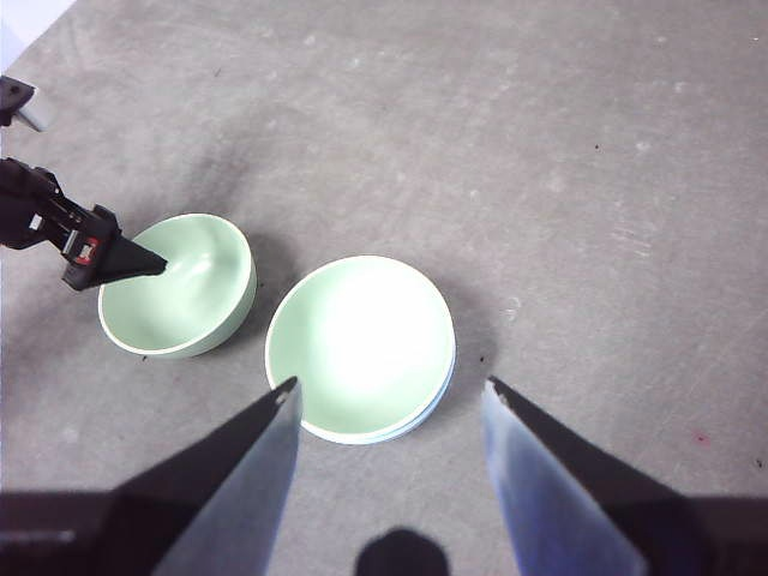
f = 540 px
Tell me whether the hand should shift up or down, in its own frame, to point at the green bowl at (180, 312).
down
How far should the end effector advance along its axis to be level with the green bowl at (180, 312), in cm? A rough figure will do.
34cm
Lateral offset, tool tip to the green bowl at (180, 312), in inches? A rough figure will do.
left: 8in
